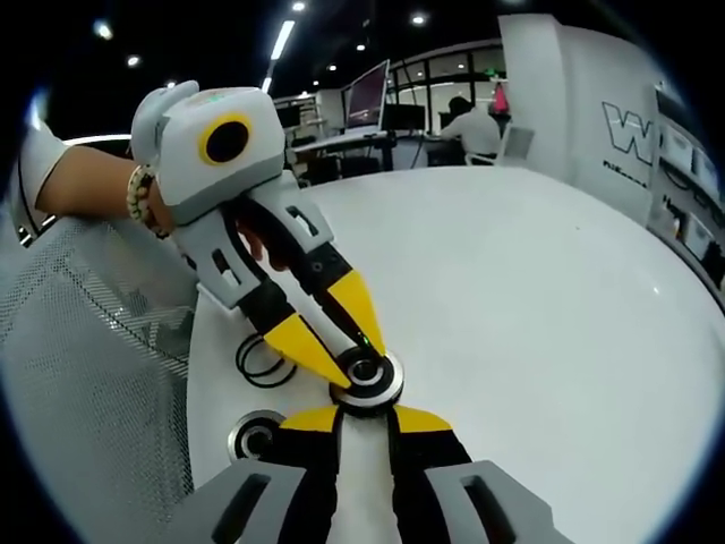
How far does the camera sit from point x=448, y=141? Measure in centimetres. Roughly 159.4 cm.
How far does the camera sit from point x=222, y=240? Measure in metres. Around 0.107 m.
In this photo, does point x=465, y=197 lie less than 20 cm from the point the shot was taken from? nope
